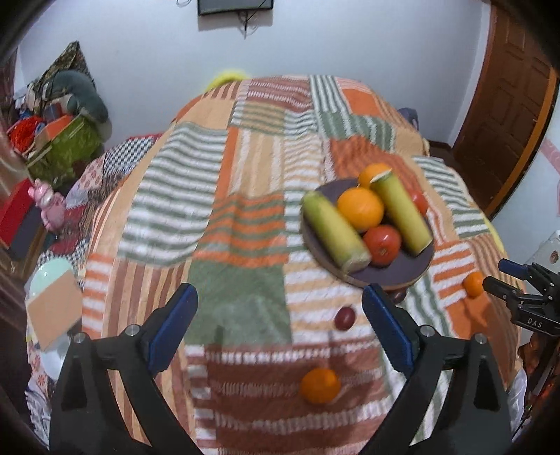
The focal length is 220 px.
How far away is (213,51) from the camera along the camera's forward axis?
0.882 m

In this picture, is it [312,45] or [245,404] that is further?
[312,45]

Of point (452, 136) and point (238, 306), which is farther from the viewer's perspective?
point (452, 136)

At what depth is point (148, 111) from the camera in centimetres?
105.5

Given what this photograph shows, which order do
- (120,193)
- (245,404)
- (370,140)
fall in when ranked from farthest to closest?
(370,140), (120,193), (245,404)

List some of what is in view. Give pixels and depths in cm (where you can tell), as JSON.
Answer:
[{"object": "wooden door", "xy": [507, 116]}, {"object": "small dark red fruit", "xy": [345, 317], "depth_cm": 18.9}, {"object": "loose orange", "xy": [320, 385], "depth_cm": 14.0}, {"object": "dark round plate", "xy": [399, 271], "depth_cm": 22.7}]

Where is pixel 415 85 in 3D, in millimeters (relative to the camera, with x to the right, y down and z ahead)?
(1056, -1098, 1165)

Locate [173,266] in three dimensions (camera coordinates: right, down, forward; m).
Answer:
(-0.133, 0.050, 0.240)

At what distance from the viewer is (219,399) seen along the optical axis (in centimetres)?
14.5

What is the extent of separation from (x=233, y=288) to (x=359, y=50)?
1513mm

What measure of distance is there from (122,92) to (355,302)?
1.569 metres

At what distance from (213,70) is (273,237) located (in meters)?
1.226

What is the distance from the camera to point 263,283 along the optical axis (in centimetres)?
23.0

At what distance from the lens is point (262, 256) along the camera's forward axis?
0.256 meters

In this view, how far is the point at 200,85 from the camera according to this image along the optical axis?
1036 mm

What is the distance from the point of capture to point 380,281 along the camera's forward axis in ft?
0.702

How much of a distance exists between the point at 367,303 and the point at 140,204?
29.9 centimetres

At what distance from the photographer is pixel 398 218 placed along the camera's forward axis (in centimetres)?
23.8
